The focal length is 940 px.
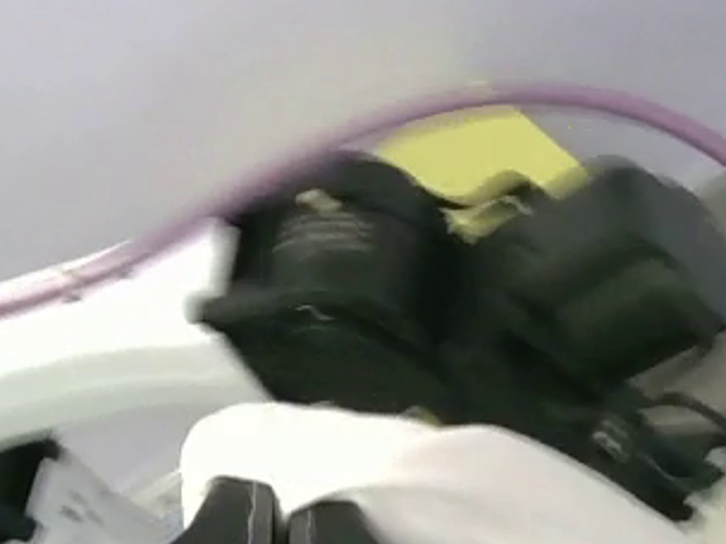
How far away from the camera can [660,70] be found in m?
0.852

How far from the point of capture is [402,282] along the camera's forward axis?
0.309 metres

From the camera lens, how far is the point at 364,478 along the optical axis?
133 millimetres

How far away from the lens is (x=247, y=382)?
12.85 inches

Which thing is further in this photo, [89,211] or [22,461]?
[89,211]

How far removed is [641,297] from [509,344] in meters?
0.047

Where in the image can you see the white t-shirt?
(540, 526)

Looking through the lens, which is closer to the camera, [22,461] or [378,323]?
[378,323]

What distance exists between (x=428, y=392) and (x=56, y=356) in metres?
0.138

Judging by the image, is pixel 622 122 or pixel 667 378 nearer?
pixel 667 378

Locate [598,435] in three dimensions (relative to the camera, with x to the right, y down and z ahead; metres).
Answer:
(0.086, 0.060, 0.345)

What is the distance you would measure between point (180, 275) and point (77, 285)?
0.047 meters

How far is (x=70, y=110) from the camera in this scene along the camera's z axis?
0.679m

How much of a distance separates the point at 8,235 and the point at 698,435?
541 mm

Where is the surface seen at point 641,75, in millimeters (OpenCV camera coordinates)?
(241, -170, 847)

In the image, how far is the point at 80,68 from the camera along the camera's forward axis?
0.666 meters

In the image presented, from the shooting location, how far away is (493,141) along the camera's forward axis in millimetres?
726

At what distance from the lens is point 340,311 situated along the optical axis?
0.987 feet
